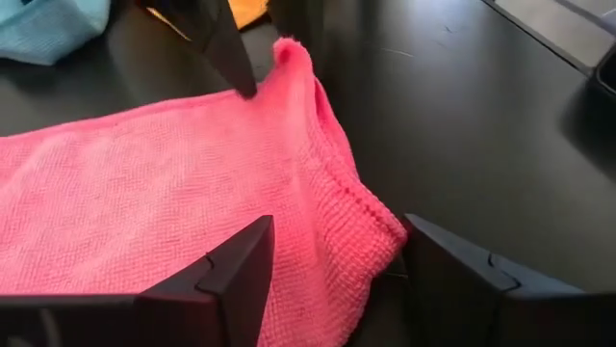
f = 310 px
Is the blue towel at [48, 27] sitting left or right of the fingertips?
Left, no doubt.
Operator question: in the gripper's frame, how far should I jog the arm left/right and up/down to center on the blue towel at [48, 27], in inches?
Go 8.2 in left and 3.2 in up.
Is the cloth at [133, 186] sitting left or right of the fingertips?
Left, no doubt.
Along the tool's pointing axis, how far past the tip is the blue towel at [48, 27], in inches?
That'd be 6.3 in.
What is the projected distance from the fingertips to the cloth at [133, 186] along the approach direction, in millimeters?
Approximately 44 mm.
